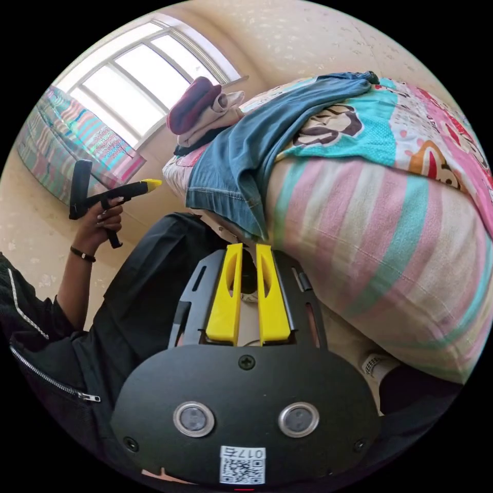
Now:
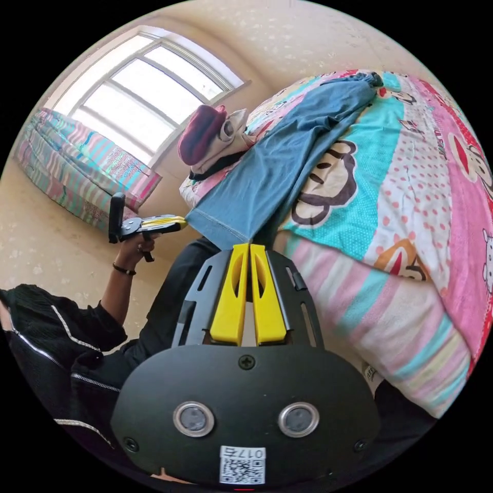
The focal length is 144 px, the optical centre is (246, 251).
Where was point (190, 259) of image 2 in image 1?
[163, 230]
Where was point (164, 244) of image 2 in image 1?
[141, 233]
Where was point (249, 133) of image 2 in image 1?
[242, 112]
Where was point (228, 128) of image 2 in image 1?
[222, 100]
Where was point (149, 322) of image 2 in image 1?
[105, 304]
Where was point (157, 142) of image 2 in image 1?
[146, 126]
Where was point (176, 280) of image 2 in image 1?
[143, 252]
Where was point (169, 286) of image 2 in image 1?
[134, 259]
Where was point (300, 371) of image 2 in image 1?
on the gripper
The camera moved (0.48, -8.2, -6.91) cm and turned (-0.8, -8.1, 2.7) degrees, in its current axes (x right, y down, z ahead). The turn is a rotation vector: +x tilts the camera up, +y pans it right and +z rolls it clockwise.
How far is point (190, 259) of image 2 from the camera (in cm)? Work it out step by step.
In image 1: (163, 230)
Lens distortion: too large to triangulate
Estimated depth ~ 45.8 cm
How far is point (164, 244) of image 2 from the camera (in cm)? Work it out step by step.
In image 1: (141, 233)
Lens distortion: too large to triangulate
Estimated depth ~ 153.0 cm
